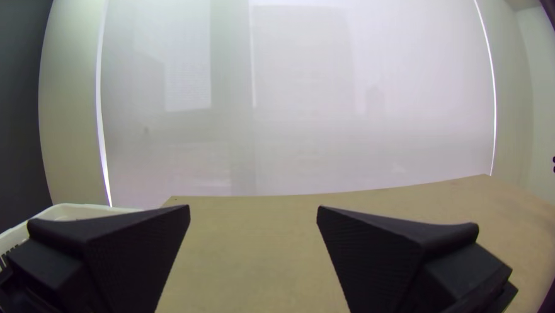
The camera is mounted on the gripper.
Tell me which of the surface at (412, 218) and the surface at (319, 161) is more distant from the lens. The surface at (319, 161).
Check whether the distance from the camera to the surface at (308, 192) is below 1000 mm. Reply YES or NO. YES.
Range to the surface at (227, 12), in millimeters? About 569 mm.
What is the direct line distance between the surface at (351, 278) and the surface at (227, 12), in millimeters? About 728 mm.
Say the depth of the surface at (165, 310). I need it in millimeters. About 163 mm.
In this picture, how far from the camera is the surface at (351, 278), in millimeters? About 77 mm.
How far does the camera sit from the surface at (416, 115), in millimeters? About 669 mm.
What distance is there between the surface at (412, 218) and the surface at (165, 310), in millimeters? About 426 mm.
